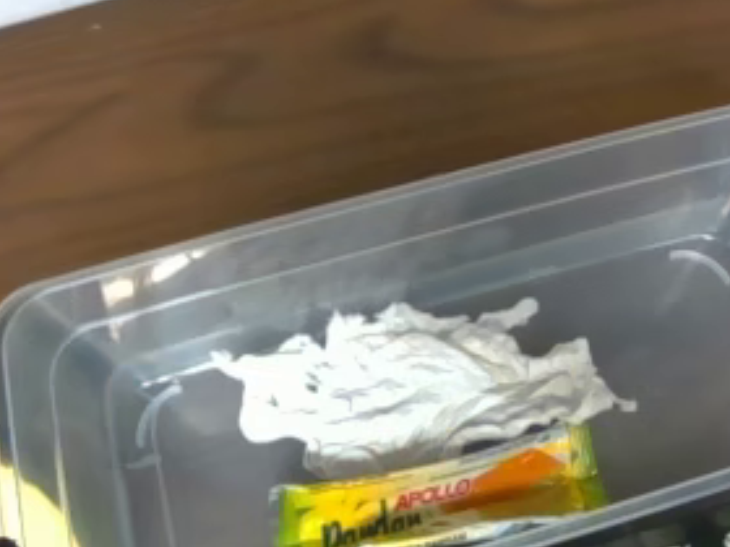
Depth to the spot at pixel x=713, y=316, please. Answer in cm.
38.5 centimeters
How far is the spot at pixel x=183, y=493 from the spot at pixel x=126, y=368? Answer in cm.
5.9 centimeters
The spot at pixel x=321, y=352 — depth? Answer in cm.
37.8 centimeters
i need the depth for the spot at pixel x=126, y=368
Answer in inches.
14.5 inches
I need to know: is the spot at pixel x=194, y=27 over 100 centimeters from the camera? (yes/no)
no
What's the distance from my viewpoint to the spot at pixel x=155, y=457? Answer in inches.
14.8 inches
